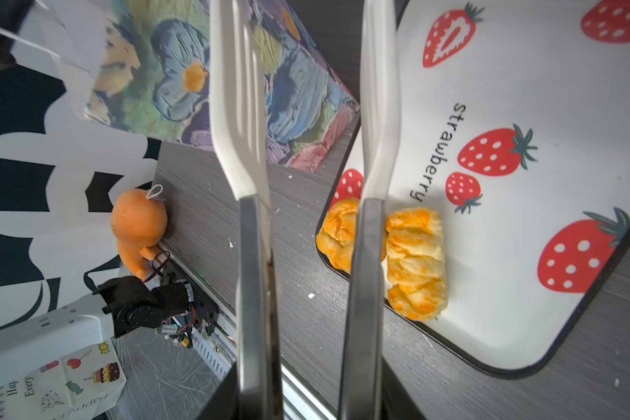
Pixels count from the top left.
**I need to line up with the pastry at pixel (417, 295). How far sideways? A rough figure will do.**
Maybe 11 centimeters to the right.

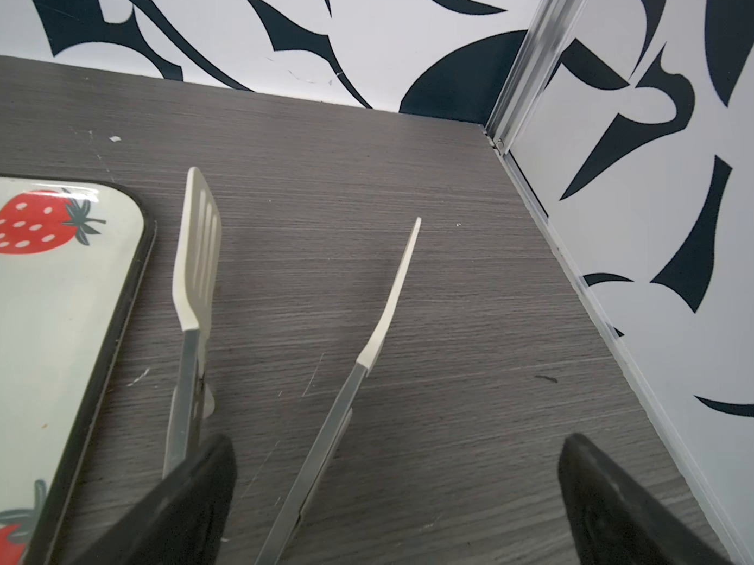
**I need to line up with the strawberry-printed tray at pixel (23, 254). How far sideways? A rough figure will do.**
Maybe 23 centimeters to the left.

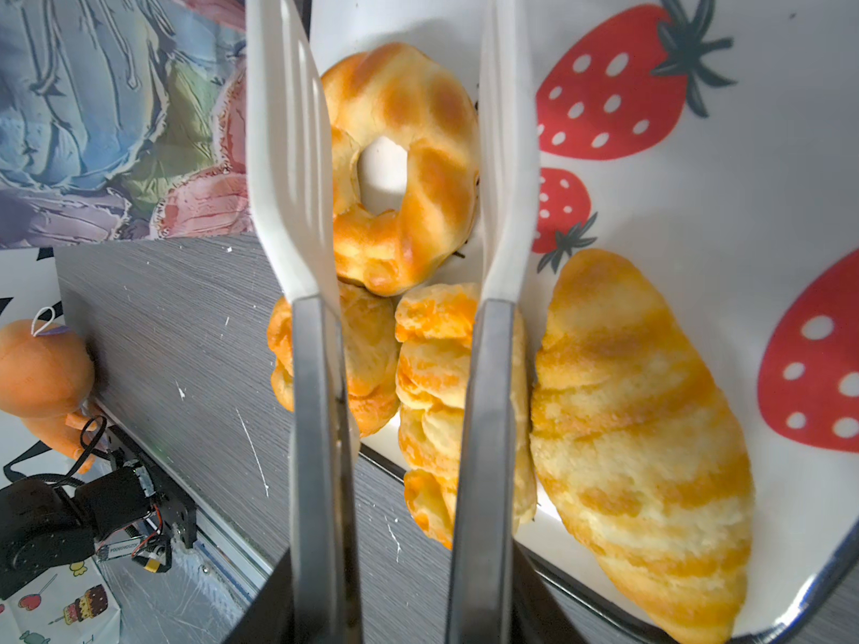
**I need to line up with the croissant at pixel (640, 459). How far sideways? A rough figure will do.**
Maybe 7 centimeters to the right.

